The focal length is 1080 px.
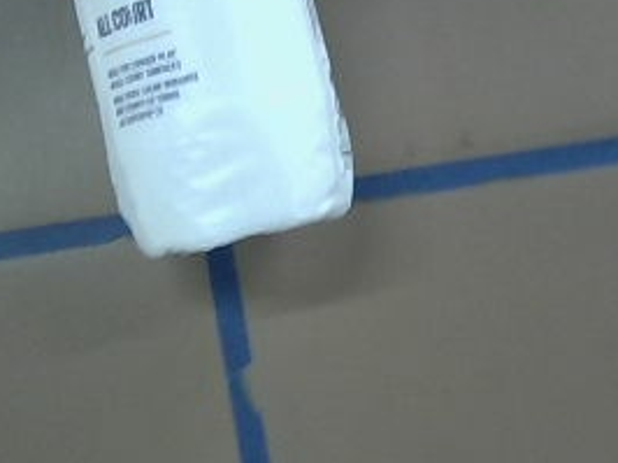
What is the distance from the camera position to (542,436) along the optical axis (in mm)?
378

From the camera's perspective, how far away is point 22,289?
36.9 centimetres

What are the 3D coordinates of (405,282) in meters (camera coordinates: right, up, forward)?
(0.033, -0.018, 0.377)

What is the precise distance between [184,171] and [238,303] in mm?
83

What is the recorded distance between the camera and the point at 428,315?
37.7cm

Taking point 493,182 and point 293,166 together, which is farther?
point 493,182

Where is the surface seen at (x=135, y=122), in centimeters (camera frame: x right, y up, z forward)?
(-5.0, 3.1, 30.8)

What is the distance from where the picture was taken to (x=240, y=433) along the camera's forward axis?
0.37 meters

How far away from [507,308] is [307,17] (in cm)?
12.8

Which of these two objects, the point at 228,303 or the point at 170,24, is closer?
the point at 170,24

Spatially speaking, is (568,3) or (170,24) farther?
(568,3)

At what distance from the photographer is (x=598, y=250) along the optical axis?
14.97 inches

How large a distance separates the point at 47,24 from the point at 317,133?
0.12 metres

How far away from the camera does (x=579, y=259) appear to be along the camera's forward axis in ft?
1.25

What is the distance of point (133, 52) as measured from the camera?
0.30 metres

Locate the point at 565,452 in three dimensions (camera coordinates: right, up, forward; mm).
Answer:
(88, -76, 379)

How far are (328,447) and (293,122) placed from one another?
126 millimetres

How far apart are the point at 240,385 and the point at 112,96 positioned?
4.55 inches

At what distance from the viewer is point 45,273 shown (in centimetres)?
37.0

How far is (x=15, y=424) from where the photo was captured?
1.210ft

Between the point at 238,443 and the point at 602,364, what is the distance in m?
0.13
